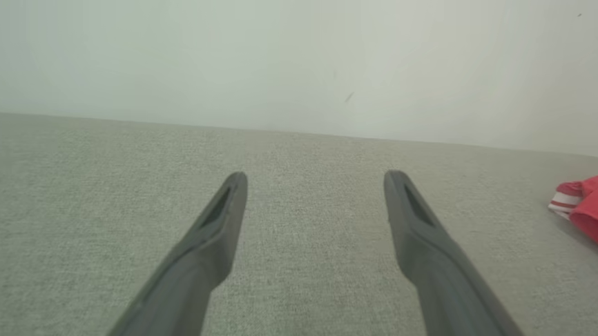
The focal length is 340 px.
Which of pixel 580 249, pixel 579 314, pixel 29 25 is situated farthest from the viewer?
pixel 29 25

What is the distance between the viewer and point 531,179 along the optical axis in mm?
354

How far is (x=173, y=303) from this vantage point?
0.068m

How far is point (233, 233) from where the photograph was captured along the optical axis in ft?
0.296

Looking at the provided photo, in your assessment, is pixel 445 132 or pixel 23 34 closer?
pixel 23 34

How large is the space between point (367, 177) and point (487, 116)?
1.470ft

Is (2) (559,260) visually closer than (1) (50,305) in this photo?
No

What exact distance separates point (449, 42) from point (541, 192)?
309 mm

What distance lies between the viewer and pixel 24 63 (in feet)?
1.417

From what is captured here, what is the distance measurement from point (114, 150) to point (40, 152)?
0.051 metres

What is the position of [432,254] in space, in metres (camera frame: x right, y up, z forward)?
(0.029, -0.019, 0.072)

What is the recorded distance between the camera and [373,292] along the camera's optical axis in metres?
0.186

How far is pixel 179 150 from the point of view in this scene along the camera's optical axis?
29.3 cm

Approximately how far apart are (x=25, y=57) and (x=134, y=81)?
0.429 ft

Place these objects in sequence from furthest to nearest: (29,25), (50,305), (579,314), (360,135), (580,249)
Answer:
(360,135), (29,25), (580,249), (579,314), (50,305)

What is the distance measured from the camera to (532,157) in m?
0.419

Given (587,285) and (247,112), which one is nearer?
(587,285)

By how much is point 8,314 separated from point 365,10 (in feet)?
1.654

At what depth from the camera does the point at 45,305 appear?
150mm

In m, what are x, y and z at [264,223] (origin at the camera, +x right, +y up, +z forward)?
(-0.023, -0.036, 0.221)

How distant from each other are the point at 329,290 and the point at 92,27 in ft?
1.472

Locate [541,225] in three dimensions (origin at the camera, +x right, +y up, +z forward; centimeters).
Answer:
(20.4, -4.9, 27.0)

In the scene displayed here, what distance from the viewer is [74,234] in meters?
0.188
